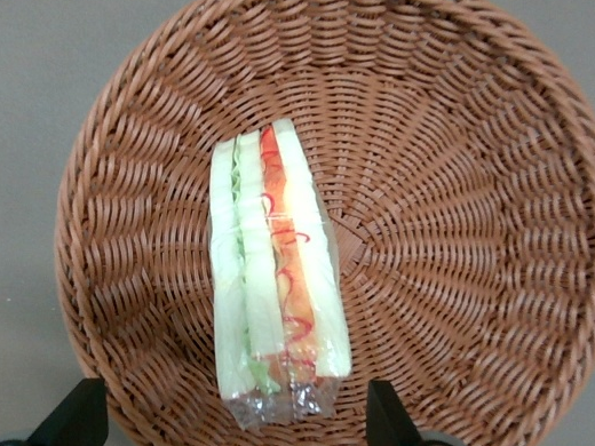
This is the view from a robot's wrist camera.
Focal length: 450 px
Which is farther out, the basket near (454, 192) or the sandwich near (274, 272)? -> the basket
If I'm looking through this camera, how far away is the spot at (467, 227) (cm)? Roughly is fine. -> 27 centimetres
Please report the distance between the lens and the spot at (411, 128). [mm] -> 272 millimetres
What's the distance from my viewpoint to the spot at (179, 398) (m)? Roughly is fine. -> 0.24 metres
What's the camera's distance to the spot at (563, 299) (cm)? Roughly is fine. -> 25 centimetres
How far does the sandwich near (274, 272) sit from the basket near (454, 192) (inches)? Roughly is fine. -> 6 inches
